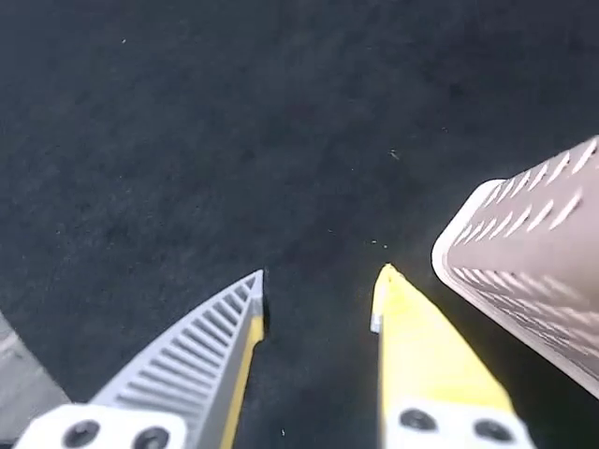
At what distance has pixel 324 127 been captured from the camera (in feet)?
0.876

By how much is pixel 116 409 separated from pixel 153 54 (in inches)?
9.91

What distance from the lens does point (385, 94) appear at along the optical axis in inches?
10.52

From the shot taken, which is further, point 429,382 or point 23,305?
point 23,305

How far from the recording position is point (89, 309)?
0.858 ft

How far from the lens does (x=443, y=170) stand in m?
0.260

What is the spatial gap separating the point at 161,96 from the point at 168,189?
0.061 meters

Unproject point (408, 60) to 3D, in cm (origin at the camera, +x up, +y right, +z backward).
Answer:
(10.0, 7.5, -26.9)

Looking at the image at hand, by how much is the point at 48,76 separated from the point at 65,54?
0.71 inches

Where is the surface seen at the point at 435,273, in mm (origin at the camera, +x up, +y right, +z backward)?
(-32, 87, -253)

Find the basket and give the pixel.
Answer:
[533, 270]

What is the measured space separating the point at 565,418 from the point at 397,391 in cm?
22.1

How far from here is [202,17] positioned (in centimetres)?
27.9

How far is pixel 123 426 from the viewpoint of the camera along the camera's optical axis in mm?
71

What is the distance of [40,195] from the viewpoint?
0.272 meters

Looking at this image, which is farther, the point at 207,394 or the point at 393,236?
the point at 393,236

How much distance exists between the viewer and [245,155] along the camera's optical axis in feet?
0.879

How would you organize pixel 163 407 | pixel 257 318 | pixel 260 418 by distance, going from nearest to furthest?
pixel 163 407
pixel 257 318
pixel 260 418
